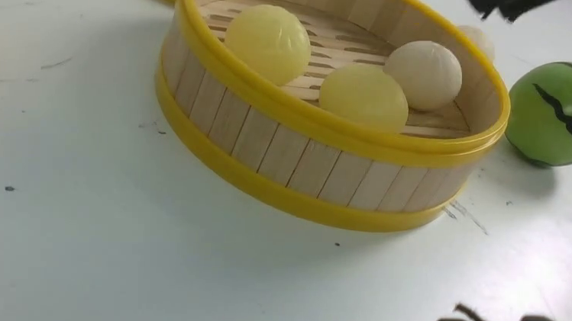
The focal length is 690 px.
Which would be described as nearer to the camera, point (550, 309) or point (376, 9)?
point (550, 309)

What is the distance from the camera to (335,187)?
38.1cm

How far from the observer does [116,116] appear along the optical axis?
0.399 meters

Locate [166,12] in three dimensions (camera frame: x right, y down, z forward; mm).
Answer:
(-90, -112, 522)

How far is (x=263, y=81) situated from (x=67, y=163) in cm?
11.0

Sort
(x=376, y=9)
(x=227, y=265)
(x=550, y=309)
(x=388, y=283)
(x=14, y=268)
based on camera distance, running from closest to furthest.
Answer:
(x=14, y=268) → (x=227, y=265) → (x=388, y=283) → (x=550, y=309) → (x=376, y=9)

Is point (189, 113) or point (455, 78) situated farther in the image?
point (455, 78)

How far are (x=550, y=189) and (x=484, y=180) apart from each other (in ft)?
0.200

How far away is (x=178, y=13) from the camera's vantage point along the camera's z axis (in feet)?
1.327

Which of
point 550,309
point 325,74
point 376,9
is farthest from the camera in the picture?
point 376,9

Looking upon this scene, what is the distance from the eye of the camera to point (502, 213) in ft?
1.571

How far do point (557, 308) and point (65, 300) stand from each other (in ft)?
0.940

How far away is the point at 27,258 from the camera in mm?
296

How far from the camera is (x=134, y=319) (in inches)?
11.50

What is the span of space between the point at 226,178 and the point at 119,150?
2.45 inches

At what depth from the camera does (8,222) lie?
0.307 meters

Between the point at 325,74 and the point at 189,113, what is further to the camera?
the point at 325,74

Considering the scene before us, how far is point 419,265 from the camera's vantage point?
1.309 feet

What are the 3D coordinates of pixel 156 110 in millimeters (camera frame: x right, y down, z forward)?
(-79, -31, 419)

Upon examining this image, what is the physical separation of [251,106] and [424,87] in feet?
0.485

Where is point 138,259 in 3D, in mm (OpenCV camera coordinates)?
(-70, 47, 320)

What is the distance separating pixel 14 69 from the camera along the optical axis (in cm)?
39.6

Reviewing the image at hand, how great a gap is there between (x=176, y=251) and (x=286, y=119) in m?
0.089
